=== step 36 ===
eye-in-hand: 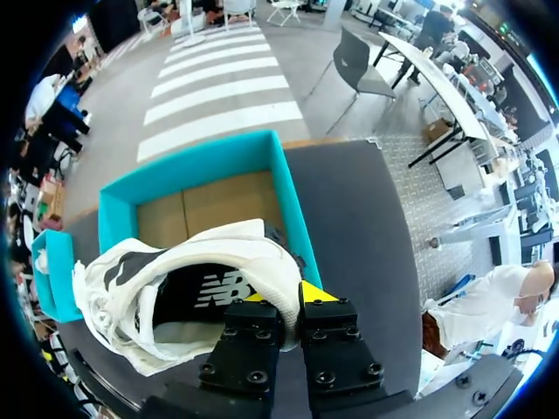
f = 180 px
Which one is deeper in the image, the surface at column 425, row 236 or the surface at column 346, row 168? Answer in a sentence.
As for the surface at column 346, row 168 and the surface at column 425, row 236, the farther away is the surface at column 425, row 236.

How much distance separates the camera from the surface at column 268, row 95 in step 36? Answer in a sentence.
In camera coordinates, the surface at column 268, row 95 in step 36 has a depth of 4.5 ft.

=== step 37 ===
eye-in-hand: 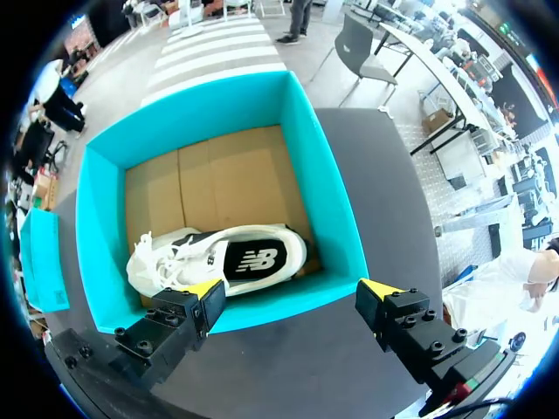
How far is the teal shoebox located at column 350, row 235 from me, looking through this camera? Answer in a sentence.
The teal shoebox located at column 350, row 235 appears at a camera distance of 0.6 ft.

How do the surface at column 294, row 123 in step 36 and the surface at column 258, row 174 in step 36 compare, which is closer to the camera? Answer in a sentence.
Between the surface at column 294, row 123 in step 36 and the surface at column 258, row 174 in step 36, the one closer to the camera is the surface at column 258, row 174 in step 36.

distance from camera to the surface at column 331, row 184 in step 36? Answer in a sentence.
The camera depth at the surface at column 331, row 184 in step 36 is 1.4 ft.

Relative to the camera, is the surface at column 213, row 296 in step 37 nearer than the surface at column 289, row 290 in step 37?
Yes.

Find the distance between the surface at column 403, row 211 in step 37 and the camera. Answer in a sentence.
In camera coordinates, the surface at column 403, row 211 in step 37 has a depth of 1.2 ft.

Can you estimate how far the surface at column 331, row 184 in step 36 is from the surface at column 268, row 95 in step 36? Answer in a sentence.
The distance of the surface at column 268, row 95 in step 36 from the surface at column 331, row 184 in step 36 is about 4.7 ft.

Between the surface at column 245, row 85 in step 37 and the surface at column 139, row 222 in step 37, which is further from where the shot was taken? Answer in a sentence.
Of the pair the surface at column 139, row 222 in step 37 and the surface at column 245, row 85 in step 37, the one farther out is the surface at column 139, row 222 in step 37.

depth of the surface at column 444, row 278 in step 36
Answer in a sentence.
From where the picture was taken, the surface at column 444, row 278 in step 36 is about 4.1 ft away.

